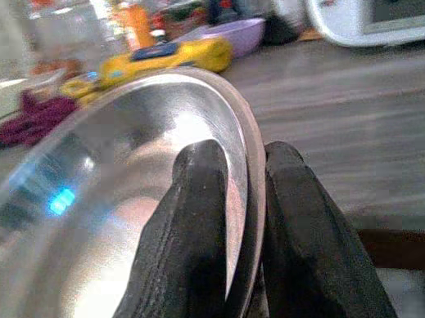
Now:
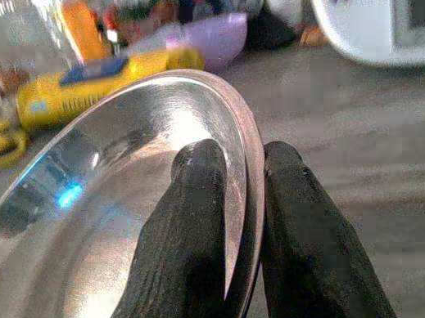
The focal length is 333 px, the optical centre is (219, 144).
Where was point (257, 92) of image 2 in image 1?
[272, 66]
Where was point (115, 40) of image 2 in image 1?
[163, 34]
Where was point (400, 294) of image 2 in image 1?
[346, 119]
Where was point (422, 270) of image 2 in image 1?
[357, 113]
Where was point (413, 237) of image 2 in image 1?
[356, 105]
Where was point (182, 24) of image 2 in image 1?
[212, 25]
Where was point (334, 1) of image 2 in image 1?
[323, 6]
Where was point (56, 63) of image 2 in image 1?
[106, 56]
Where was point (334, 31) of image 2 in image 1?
[323, 25]
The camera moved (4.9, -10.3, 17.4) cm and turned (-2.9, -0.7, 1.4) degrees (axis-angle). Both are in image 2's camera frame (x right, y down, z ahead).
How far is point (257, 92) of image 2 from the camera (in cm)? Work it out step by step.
Same point in image 1: (272, 66)
Lens distortion: small
Corrected for the turn = (272, 66) rotated by (2.9, 0.7, -1.4) degrees = (275, 46)
Parallax in y = 46 - 92 = -46 px
Pixels from centre = 46 - 144 = -98 px
Depth = (focal length · move down - pixels from centre · move ahead) / parallax = (333 · (-10.3) - (-98) · 17.4) / (-46) = (-3429.9 - (-1705.2)) / (-46) = -1724.7 / (-46) = 37.5 cm
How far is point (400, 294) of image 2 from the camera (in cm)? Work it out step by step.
Same point in image 1: (346, 119)
Lens distortion: small
Corrected for the turn = (346, 119) rotated by (2.9, 0.7, -1.4) degrees = (351, 99)
Parallax in y = 99 - 294 = -195 px
Pixels from centre = 99 - 144 = -45 px
Depth = (focal length · move down - pixels from centre · move ahead) / parallax = (333 · (-10.3) - (-45) · 17.4) / (-195) = (-3429.9 - (-783)) / (-195) = -2646.9 / (-195) = 13.6 cm
